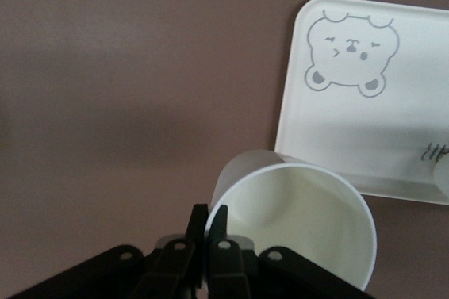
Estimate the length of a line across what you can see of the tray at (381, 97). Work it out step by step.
Physical size ≈ 22.3 cm
Opposite edges: (371, 195), (395, 5)
Size in the image = sqrt((395 - 371)^2 + (195 - 5)^2) = 192 px
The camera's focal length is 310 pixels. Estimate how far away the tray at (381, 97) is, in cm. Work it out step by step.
Distance from the camera = focal length * physical size / size in the image = 310 * 22.3 / 192 = 36.0 cm
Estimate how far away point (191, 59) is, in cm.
36.0
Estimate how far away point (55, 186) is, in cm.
40.3
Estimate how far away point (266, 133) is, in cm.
37.4
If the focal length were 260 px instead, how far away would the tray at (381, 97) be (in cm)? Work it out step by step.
Distance from the camera = focal length * physical size / size in the image = 260 * 22.3 / 192 = 30.2 cm
